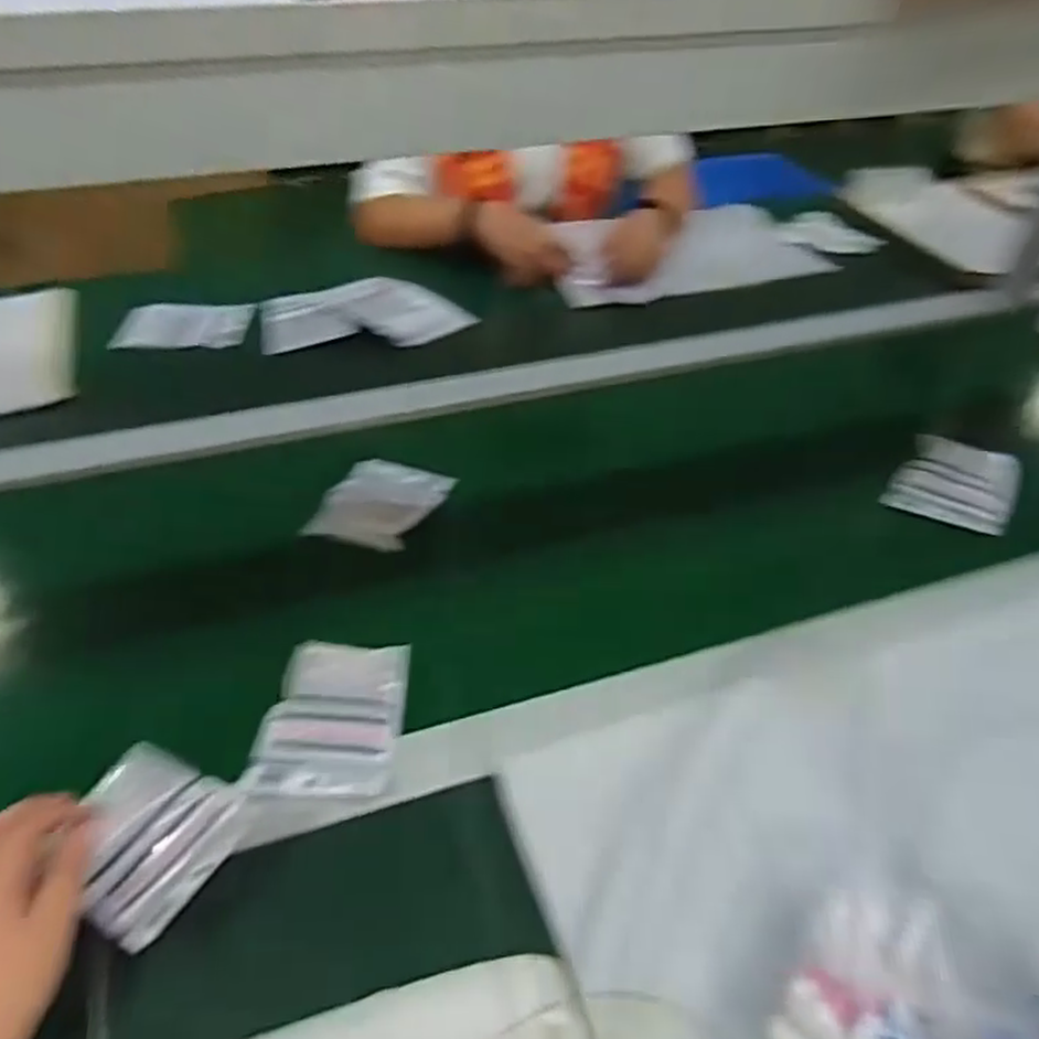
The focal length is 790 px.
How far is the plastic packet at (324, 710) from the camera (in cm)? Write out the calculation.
Edge pixels: (238, 785), (409, 647)
Actual size ≈ 16.4 cm
Apparent size = √((409 - 238)² + (785 - 647)²) = 220 px
Distance = focal length · actual size / apparent size = 790 · 16.4 / 220 = 58.9 cm
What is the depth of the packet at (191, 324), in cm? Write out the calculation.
Edge pixels: (118, 327), (249, 326)
Actual size ≈ 16.8 cm
Apparent size = √((249 - 118)² + (327 - 326)²) = 131 px
Distance = focal length · actual size / apparent size = 790 · 16.8 / 131 = 101.3 cm
